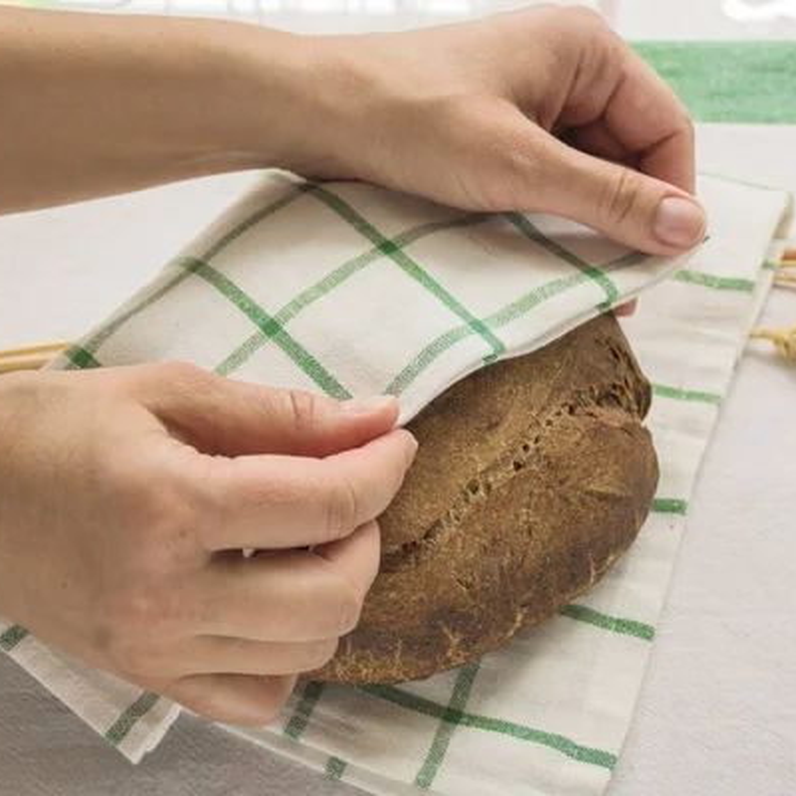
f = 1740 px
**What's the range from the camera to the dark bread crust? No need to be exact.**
Approx. 607 mm.

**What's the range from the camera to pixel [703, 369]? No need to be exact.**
Approx. 709 mm.

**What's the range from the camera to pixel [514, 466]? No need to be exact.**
Approx. 612 mm.

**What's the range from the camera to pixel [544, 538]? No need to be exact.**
Approx. 610 mm.

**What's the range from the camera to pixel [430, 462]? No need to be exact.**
Approx. 602 mm.

